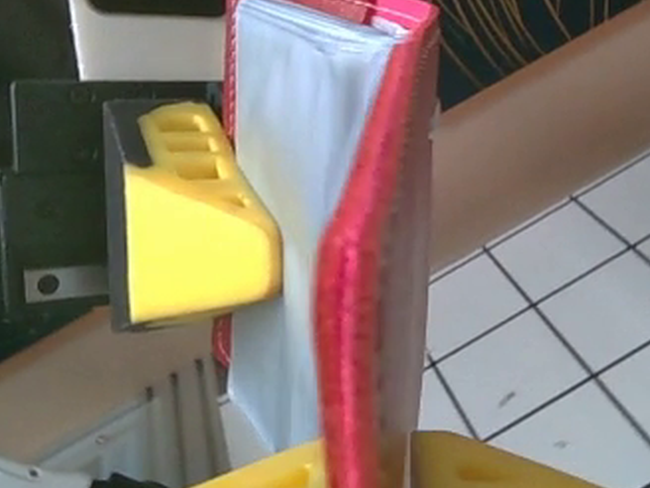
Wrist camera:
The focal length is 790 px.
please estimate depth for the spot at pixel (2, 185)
207mm.

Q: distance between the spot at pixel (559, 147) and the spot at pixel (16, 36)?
658mm.

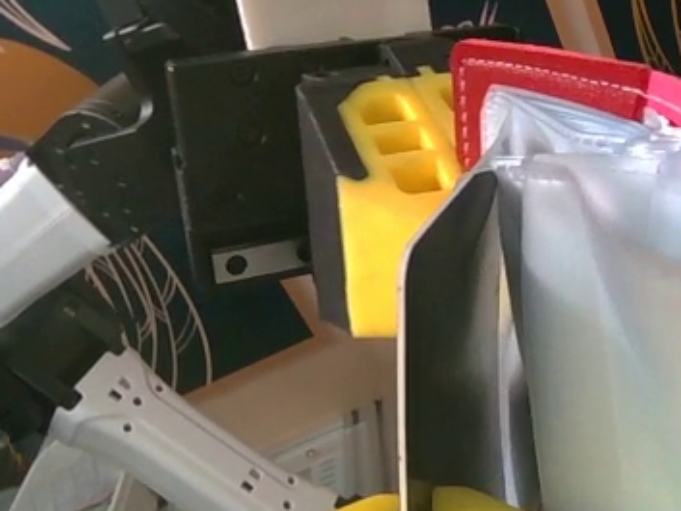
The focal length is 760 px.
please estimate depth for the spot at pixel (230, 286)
213mm.

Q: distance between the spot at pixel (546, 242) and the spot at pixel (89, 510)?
875mm.

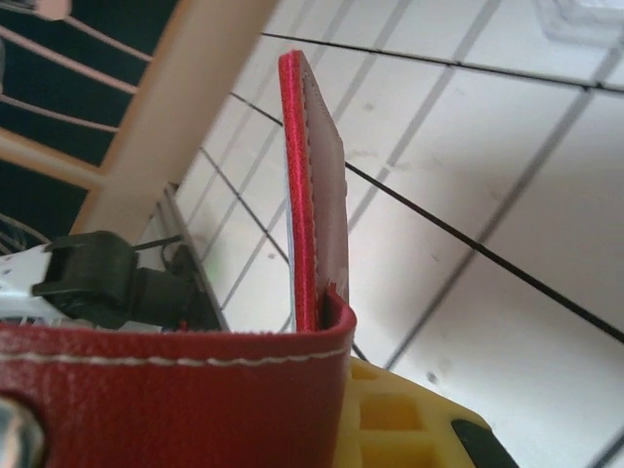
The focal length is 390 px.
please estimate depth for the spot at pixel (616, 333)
159mm.

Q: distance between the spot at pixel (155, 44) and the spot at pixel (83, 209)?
303mm.

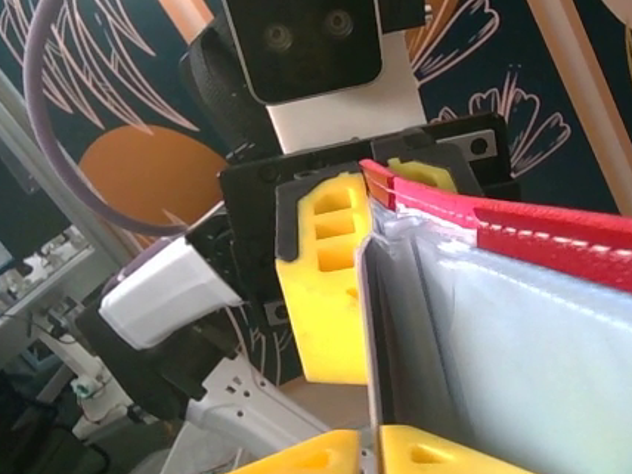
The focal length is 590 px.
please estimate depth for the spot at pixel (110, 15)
671mm.

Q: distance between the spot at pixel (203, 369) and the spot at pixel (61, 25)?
439mm.

